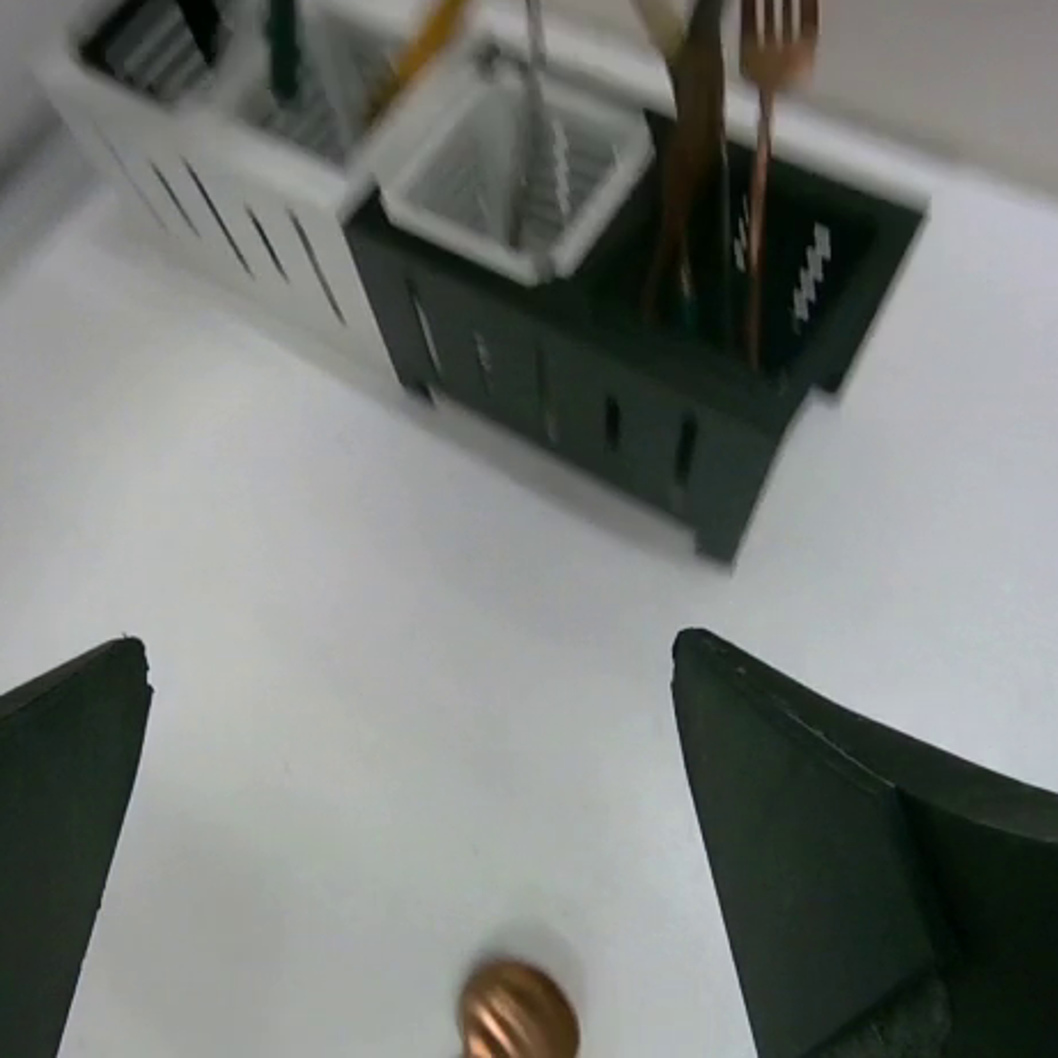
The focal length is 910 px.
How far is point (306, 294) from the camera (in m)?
0.443
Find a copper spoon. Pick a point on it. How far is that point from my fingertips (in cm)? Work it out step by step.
Where the fingertips would meet: at (408, 654), depth: about 14.9 cm
Copper spoon: at (515, 1013), depth: about 33.9 cm
Ahead = object depth - fingertip depth = 33.9 - 14.9 = 19.0 cm
Right of the fingertips: about 3.3 cm
Down from the fingertips: about 16.0 cm
Distance = sqrt(ahead^2 + right^2 + down^2) = sqrt(19.0^2 + 3.3^2 + 16.0^2) = 25.1 cm
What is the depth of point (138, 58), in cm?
44.4
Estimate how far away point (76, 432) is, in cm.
49.0
